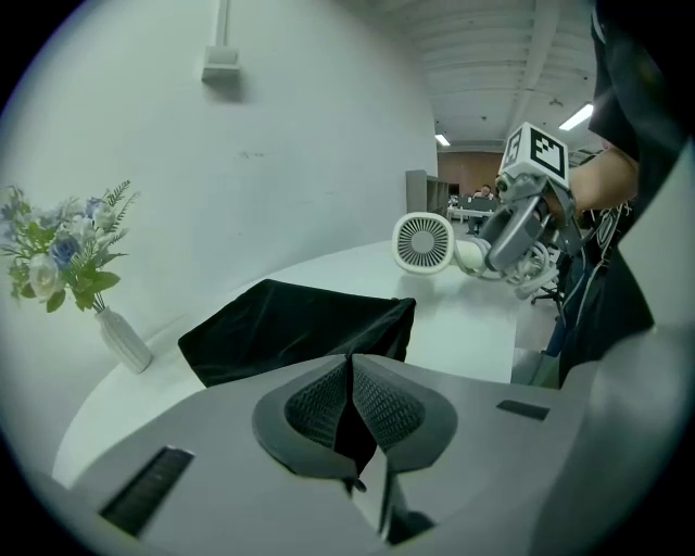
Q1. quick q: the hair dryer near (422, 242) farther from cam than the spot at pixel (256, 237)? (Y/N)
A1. N

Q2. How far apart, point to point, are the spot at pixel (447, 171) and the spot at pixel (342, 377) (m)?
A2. 6.208

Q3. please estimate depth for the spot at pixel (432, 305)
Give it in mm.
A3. 258

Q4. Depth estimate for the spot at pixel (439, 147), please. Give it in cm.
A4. 389.8

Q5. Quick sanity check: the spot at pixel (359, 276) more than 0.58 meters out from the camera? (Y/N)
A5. N

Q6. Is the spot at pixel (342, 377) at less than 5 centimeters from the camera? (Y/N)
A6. N

